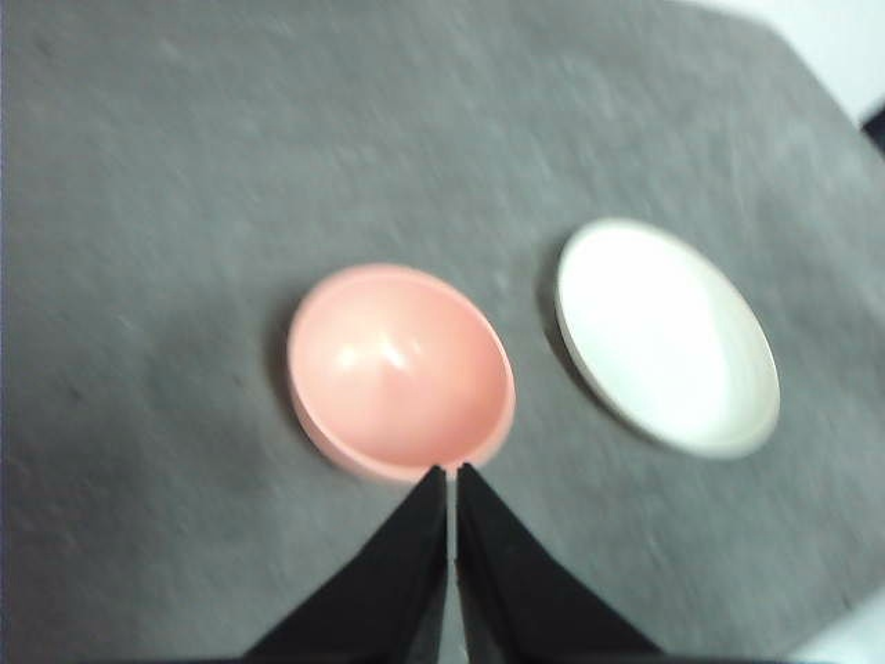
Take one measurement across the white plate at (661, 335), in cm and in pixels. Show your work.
Real size ≈ 20.5 cm
Opposite edges: (567, 242), (765, 440)
Size in pixels = sqrt((765 - 567)^2 + (440 - 242)^2) = 280 px
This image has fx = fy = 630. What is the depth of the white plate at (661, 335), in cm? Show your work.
Depth = focal length * real size / size in pixels = 630 * 20.5 / 280 = 46.1 cm
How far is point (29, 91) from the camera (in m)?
0.367
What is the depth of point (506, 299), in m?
0.451
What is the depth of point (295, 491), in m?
0.317
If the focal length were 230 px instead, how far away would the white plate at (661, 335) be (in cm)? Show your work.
Depth = focal length * real size / size in pixels = 230 * 20.5 / 280 = 16.8 cm
